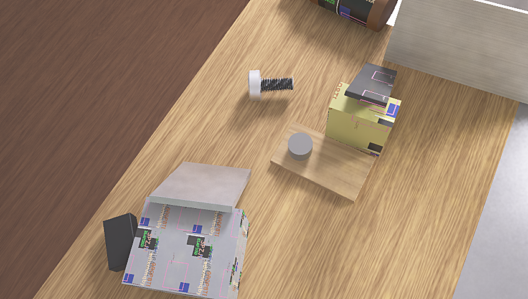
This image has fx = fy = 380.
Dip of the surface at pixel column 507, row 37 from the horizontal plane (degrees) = 90 deg
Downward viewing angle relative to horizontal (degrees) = 65 deg
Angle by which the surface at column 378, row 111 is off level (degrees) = 0 deg
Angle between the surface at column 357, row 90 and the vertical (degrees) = 50 deg
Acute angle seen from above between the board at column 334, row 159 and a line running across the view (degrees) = 30 deg
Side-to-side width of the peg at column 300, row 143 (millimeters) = 28 mm
